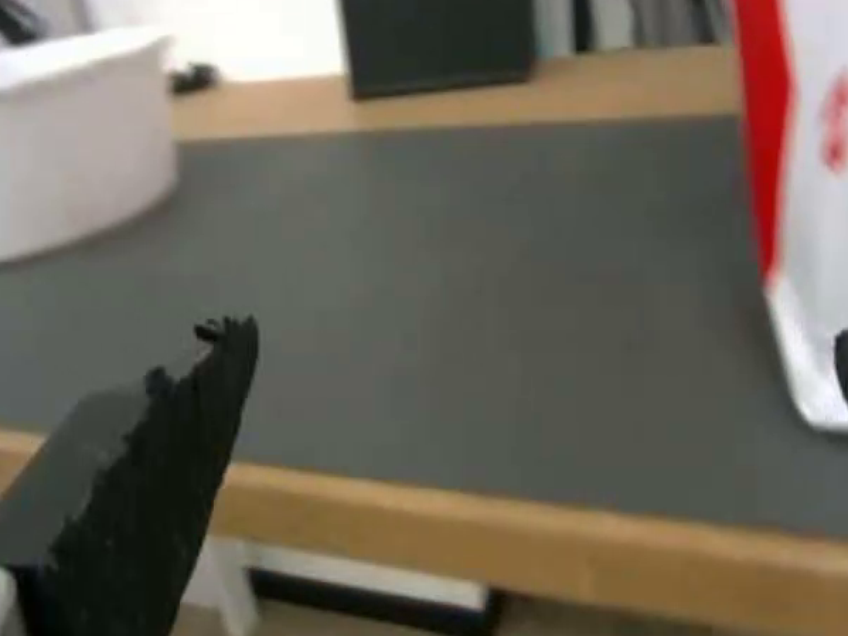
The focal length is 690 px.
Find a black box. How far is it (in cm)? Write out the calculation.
Position in the image: (436, 24)
Edges: (344, 36), (533, 15)
Apparent span = √((533 - 344)² + (36 - 15)²) = 190 px
Physical span ≈ 20.4 cm
Distance = focal length × physical span / apparent span = 690 × 20.4 / 190 = 74.1 cm
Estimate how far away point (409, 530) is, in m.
0.24
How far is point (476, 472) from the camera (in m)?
0.25
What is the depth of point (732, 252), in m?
0.35
